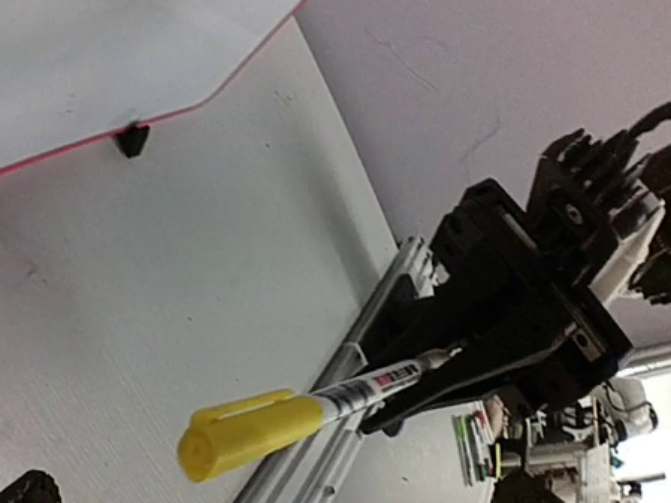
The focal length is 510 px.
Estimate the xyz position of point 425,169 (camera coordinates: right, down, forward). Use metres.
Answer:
(0.142, -0.128, 0.786)

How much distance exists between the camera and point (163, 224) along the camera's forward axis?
0.406 meters

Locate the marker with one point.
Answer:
[263, 430]

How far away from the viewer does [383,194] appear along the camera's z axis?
82.6cm

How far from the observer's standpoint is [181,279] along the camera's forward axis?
0.409 m

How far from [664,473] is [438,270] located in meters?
5.309

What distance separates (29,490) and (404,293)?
0.697 metres

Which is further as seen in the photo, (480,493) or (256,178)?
(480,493)

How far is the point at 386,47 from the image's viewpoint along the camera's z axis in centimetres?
72.0

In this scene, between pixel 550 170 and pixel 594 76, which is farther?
pixel 594 76

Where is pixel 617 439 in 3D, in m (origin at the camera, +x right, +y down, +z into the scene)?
(1.233, 0.801, 1.873)

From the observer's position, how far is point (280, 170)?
57.8 cm

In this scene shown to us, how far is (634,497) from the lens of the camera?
7.516 feet

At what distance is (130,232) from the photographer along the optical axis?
0.372 metres

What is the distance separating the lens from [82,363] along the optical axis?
1.017 feet

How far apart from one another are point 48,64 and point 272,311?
1.120ft

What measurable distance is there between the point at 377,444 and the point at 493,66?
1.775 feet

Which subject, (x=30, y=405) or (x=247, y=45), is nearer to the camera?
(x=30, y=405)
